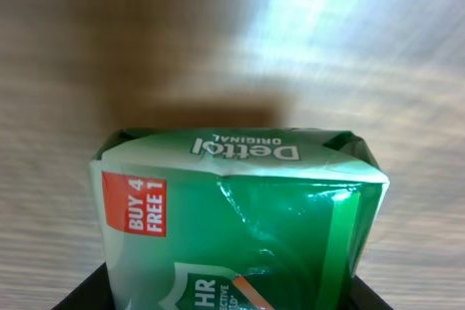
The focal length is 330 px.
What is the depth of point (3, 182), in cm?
11.0
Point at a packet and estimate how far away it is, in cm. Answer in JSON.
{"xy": [240, 207], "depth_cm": 5.7}
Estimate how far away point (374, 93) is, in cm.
10.4
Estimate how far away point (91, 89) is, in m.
0.098
